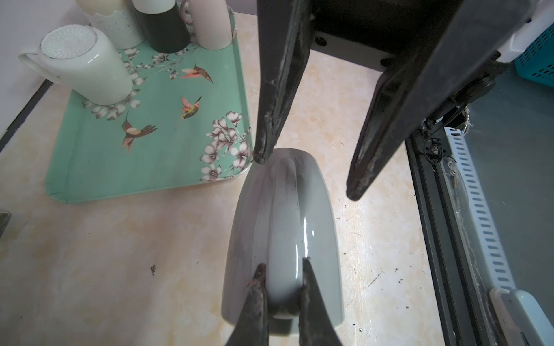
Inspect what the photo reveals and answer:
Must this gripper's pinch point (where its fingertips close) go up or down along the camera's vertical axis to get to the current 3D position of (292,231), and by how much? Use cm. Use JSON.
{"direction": "up", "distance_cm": 2.3}

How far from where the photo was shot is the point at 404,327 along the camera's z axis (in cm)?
26.7

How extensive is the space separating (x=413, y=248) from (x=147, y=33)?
2.047 ft

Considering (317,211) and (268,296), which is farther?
(317,211)

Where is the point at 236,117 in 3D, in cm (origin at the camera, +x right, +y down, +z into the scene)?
(-8.4, -8.6, 37.4)

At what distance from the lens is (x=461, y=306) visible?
0.929 ft

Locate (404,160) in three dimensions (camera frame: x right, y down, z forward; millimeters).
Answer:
(242, -8, 375)

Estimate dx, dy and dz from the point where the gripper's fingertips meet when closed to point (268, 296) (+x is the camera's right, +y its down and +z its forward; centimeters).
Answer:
(-0.4, -0.4, -2.1)

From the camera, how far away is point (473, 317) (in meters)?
0.279

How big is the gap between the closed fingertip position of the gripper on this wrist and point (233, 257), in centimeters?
2.8

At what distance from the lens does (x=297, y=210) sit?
96 mm

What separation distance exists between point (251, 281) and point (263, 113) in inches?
2.63

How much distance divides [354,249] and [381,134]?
273 millimetres

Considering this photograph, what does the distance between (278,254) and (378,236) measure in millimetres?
293

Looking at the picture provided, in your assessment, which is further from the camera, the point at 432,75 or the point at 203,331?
the point at 203,331

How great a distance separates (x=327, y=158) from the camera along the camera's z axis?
36.1cm

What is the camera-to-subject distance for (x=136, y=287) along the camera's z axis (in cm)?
25.7

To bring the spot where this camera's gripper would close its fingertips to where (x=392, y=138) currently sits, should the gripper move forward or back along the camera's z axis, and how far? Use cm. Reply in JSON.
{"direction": "back", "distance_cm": 2.0}

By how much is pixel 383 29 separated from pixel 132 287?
36.7 centimetres

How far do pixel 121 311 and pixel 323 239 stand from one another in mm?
298

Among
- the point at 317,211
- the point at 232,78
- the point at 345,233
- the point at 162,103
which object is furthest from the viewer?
the point at 232,78

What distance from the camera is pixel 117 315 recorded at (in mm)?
243

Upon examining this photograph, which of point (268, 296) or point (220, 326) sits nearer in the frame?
point (268, 296)

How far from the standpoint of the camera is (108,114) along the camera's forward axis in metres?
0.350

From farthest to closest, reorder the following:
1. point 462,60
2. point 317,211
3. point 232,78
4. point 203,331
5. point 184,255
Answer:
point 232,78 → point 184,255 → point 203,331 → point 317,211 → point 462,60

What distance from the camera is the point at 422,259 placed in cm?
30.5

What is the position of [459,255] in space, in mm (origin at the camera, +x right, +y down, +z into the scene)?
(288, 137, 311)
